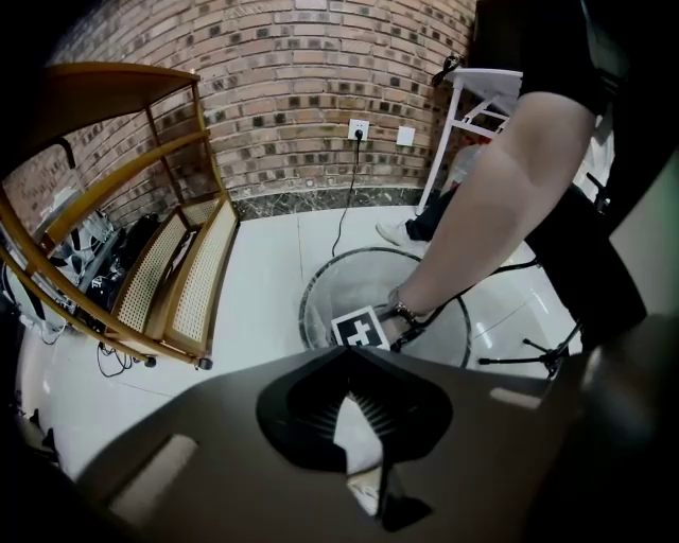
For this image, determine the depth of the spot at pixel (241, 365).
345 mm.
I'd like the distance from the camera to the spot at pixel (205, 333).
338 mm.
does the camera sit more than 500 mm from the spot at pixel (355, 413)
No.
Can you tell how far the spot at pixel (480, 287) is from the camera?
547 mm.
